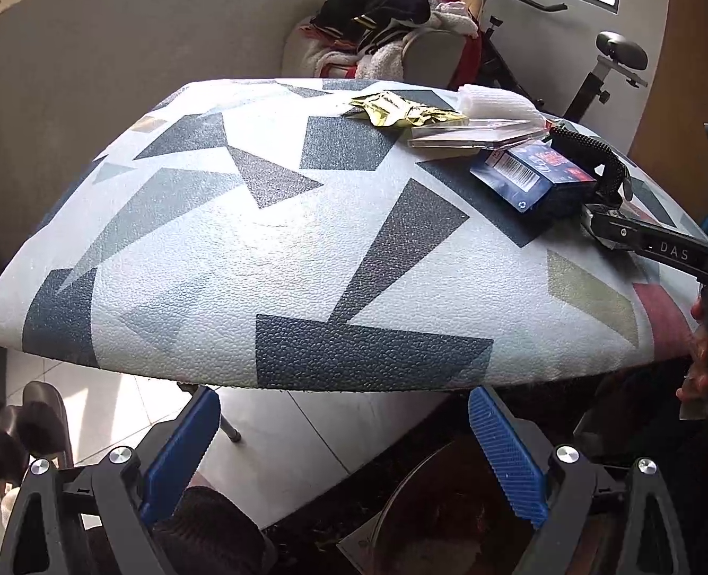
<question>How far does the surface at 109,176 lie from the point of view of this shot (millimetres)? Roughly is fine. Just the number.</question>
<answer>254</answer>
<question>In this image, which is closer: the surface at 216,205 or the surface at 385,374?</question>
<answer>surface at 385,374</answer>
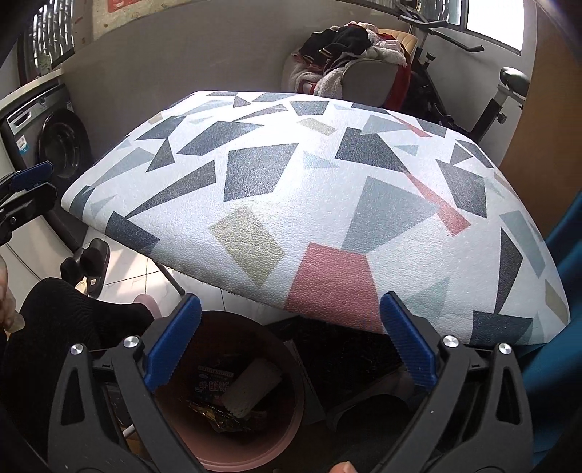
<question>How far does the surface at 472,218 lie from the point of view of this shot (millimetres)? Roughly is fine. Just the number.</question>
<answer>237</answer>
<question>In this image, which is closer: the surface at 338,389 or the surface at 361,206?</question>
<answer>surface at 361,206</answer>
